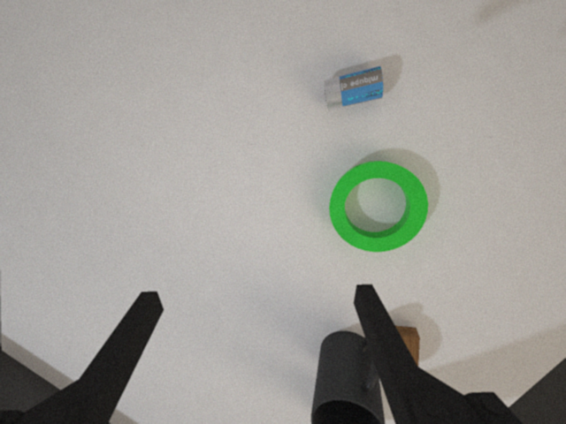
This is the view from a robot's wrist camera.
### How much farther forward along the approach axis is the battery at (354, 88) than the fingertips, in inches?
Counting only the direction the gripper points, the battery at (354, 88) is ahead of the jaw tips by 8.8 in.

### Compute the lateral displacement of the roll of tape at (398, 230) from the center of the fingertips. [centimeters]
With respect to the gripper tips, the lateral displacement of the roll of tape at (398, 230) is 15.7 cm to the right.

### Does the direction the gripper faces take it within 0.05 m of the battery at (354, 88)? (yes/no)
no

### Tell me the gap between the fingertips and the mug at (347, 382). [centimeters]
The straight-line distance between the gripper tips and the mug at (347, 382) is 27.7 cm.

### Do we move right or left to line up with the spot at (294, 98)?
For alignment with the spot at (294, 98), the direction of travel is right.

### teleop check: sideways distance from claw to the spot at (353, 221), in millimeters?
To line the gripper up with the spot at (353, 221), it needs to move 112 mm to the right.

